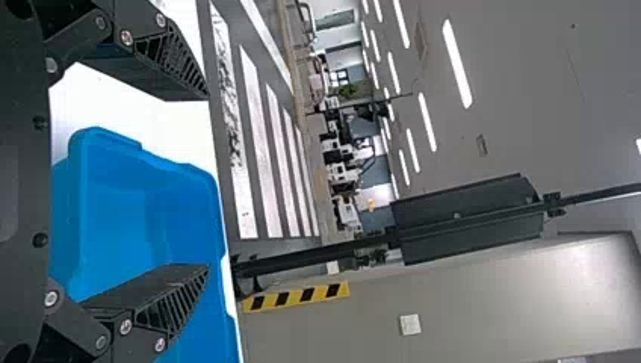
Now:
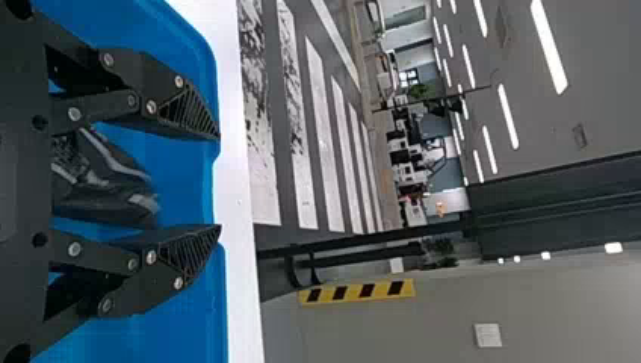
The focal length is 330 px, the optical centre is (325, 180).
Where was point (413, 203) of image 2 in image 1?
[346, 201]
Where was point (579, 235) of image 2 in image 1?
[475, 241]
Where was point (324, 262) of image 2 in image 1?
[265, 269]
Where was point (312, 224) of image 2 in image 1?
[252, 234]
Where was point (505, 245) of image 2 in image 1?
[421, 254]
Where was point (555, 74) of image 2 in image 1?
[462, 90]
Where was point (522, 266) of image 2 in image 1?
[436, 264]
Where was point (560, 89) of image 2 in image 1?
[466, 104]
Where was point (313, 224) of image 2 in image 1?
[253, 233]
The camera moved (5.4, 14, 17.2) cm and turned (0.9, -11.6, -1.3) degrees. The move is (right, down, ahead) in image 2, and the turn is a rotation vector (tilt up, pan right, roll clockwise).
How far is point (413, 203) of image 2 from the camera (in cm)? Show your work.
Same point in image 1: (346, 201)
Lens distortion: small
Without the rotation = (346, 201) rotated by (-0.9, 11.6, 1.3) degrees = (414, 208)
Parallax in y = 208 - 203 = 5 px, too small to triangulate
Depth by eye ≈ 939.2 cm
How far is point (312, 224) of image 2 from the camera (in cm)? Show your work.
Same point in image 1: (252, 234)
Lens distortion: small
Without the rotation = (252, 234) rotated by (-0.9, 11.6, 1.3) degrees = (319, 237)
Parallax in y = 237 - 224 = 13 px
Pixels from centre = 237 - 180 = 57 px
Depth = (focal length · move down - pixels from centre · move ahead) / parallax = (330 · 14 - 57 · 17.2) / 13 = (4620 - 980.4) / 13 = 3639.6 / 13 = 280.0 cm
